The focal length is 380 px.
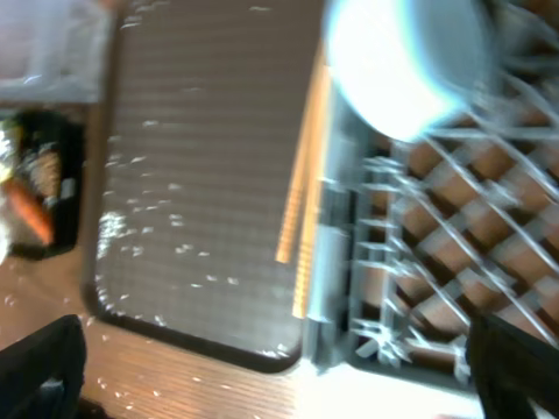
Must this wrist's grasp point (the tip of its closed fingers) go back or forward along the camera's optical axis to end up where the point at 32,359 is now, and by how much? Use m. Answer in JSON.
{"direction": "back", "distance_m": 0.024}

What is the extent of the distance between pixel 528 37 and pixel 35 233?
1.882 ft

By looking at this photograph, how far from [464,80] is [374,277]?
0.17 metres

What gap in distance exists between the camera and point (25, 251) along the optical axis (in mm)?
487

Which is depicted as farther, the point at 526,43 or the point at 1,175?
the point at 1,175

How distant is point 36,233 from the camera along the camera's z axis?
489mm

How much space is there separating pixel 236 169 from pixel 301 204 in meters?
0.08

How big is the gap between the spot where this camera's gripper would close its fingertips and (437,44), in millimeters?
209

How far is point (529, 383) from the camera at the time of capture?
0.07 m

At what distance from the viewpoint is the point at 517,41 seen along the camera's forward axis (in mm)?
291

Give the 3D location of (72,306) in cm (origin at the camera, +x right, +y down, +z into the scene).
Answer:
(-26.5, 12.5, 48.3)

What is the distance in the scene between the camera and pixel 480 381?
0.08m

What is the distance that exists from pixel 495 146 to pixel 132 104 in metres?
0.39

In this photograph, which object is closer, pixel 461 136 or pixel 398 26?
pixel 398 26

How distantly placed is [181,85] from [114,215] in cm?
17.4

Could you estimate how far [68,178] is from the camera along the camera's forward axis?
0.46 meters

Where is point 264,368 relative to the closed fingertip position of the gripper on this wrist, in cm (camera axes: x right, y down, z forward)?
(-1.4, 12.2, 27.8)

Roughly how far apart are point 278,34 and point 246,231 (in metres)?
0.20

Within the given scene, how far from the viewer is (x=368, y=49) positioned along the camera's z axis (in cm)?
22.5

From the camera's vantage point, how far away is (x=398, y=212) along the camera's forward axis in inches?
12.76

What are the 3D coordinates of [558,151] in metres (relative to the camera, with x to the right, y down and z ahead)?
(0.210, -0.043, 0.281)

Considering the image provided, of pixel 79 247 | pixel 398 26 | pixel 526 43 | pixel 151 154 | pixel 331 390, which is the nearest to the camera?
pixel 398 26

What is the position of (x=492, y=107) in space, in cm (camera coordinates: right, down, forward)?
(16.8, -8.1, 29.6)

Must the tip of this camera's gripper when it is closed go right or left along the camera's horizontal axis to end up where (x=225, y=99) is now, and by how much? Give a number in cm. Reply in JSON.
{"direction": "left", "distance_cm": 5.7}

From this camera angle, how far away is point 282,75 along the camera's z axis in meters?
0.38

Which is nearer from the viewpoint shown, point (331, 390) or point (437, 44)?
point (437, 44)

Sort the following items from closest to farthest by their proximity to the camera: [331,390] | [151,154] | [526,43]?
[526,43] < [331,390] < [151,154]
